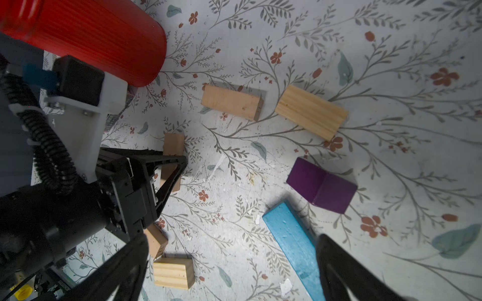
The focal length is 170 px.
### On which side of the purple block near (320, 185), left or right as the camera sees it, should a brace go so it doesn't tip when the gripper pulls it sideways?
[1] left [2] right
1

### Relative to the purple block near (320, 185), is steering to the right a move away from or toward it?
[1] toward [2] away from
1

